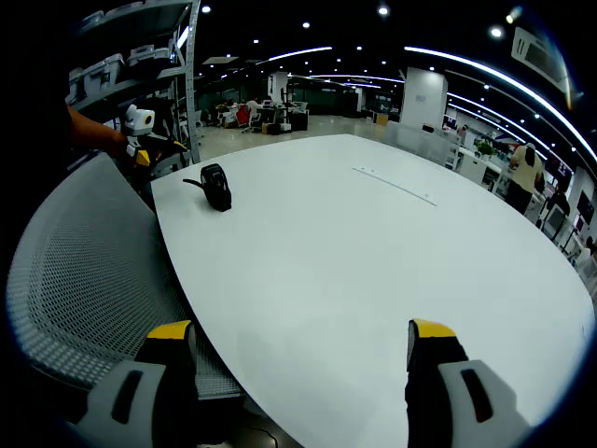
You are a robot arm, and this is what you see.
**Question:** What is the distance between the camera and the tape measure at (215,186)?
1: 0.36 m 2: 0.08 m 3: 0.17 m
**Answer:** 1

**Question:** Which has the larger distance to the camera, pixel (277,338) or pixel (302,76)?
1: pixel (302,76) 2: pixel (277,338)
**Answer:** 1

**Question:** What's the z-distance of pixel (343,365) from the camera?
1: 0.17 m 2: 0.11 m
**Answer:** 1

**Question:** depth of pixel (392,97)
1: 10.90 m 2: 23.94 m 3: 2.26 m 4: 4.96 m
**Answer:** 4

